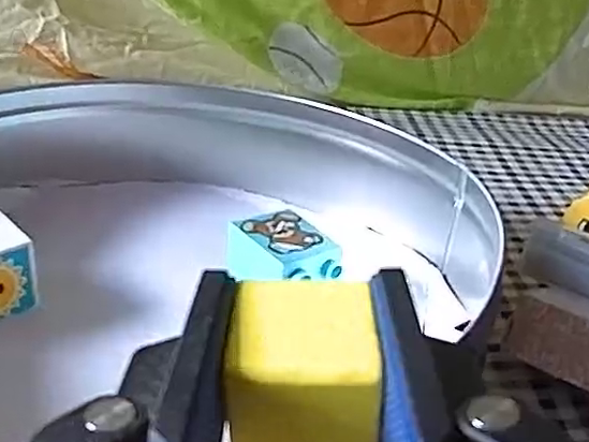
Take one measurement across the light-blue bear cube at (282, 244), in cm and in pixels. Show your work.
True span ≈ 4.4 cm
Edge pixels: (227, 245), (334, 244)
Span in the image = √((334 - 227)² + (245 - 244)²) = 107 px
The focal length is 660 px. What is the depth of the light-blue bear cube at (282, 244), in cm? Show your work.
Depth = focal length · true span / span in the image = 660 · 4.4 / 107 = 27.1 cm
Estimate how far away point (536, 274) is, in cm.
25.8
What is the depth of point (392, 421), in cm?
8.9
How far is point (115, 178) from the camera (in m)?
0.36
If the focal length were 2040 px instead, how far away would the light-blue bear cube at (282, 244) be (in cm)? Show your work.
Depth = focal length · true span / span in the image = 2040 · 4.4 / 107 = 83.9 cm
